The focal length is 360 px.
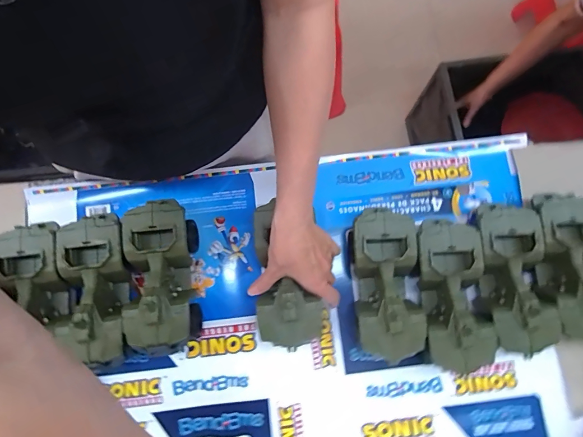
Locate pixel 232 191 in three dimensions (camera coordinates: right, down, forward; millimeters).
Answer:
(-87, -40, 532)

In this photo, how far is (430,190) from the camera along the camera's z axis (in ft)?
1.72

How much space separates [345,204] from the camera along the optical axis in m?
0.53

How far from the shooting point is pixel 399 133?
1.26m

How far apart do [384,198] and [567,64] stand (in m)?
0.93

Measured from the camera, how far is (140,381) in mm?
474

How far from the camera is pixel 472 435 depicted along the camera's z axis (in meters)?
0.46

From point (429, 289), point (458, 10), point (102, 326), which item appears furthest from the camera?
point (458, 10)

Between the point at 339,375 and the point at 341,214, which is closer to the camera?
the point at 339,375

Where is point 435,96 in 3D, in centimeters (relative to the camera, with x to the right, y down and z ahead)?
(41.5, -35.1, 102.3)

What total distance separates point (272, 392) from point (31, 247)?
35.0 cm

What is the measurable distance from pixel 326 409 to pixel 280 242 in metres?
0.24

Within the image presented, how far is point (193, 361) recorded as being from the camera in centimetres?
48.5

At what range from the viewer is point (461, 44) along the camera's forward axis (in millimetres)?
1284

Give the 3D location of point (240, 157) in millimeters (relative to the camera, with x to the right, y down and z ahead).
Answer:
(-73, -89, 522)

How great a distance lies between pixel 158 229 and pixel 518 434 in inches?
20.93

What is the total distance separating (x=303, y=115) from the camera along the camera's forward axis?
33.8cm

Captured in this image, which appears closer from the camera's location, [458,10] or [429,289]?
[429,289]

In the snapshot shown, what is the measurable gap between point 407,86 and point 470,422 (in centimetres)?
110.2

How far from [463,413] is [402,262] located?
0.708ft

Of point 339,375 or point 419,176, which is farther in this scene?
point 419,176

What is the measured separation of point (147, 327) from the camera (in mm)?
431

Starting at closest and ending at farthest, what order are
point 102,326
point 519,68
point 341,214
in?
point 102,326 → point 341,214 → point 519,68
